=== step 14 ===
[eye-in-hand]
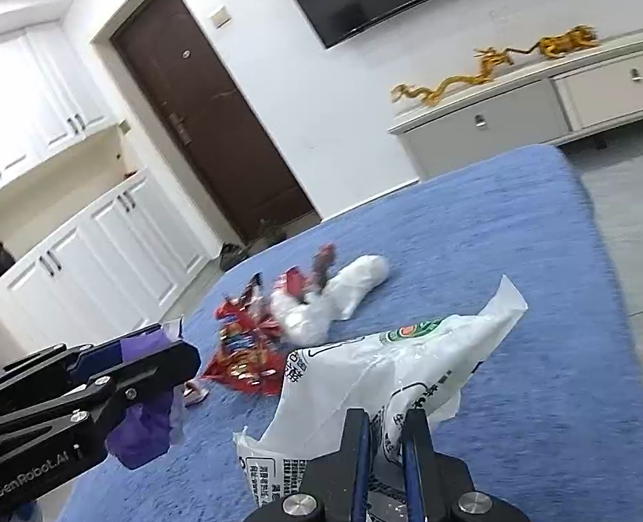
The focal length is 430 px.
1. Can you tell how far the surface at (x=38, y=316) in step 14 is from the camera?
roughly 1.82m
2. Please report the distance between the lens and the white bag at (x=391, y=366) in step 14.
roughly 0.12m
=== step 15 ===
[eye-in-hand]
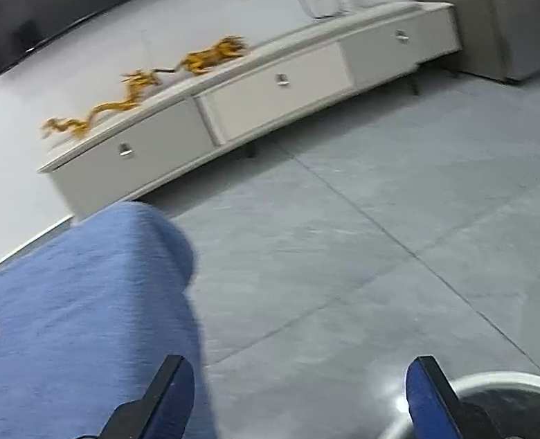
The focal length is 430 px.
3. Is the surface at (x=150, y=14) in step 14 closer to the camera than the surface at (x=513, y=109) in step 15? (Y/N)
N
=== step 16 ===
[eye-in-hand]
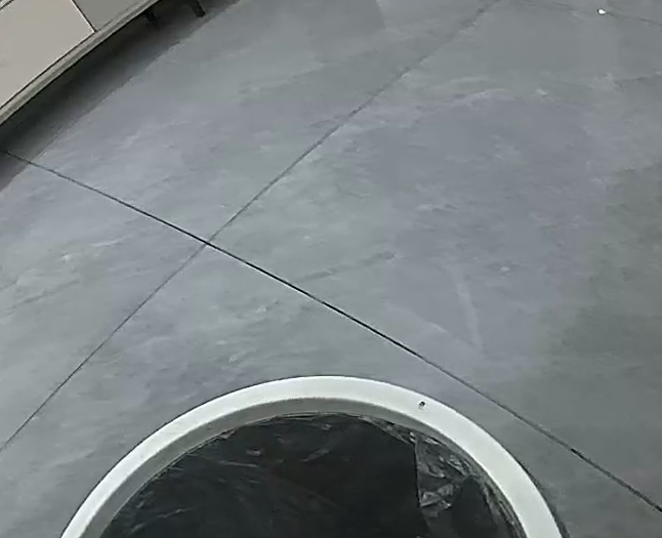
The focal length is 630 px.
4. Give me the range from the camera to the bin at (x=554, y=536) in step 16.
roughly 0.21m
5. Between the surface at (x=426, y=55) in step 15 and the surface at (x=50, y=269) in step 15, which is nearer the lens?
the surface at (x=50, y=269) in step 15
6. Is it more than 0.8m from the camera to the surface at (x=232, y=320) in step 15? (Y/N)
Y
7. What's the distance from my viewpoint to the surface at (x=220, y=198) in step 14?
roughly 3.05m
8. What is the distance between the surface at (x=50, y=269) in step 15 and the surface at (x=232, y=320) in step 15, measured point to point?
roughly 0.59m
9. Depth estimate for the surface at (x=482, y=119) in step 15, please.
roughly 1.41m
